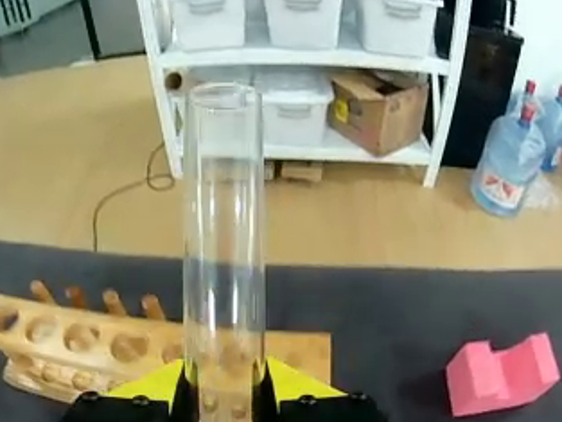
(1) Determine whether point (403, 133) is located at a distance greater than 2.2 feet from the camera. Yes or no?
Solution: yes
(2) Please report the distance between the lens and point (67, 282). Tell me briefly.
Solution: Point (67, 282) has a depth from the camera of 1.0 feet.
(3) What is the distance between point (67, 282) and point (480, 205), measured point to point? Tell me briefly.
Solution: Point (480, 205) lies at a distance from point (67, 282) of about 5.4 feet.
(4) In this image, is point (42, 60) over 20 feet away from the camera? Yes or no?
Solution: no
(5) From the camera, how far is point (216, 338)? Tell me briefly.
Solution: The distance between the lens and point (216, 338) is 0.3 feet.
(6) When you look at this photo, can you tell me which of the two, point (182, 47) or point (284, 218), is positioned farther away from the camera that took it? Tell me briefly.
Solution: Depth comparison of point (182, 47) and point (284, 218): the farther is point (284, 218).
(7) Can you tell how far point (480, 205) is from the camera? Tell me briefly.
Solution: In this image, the depth of point (480, 205) is roughly 5.1 feet.
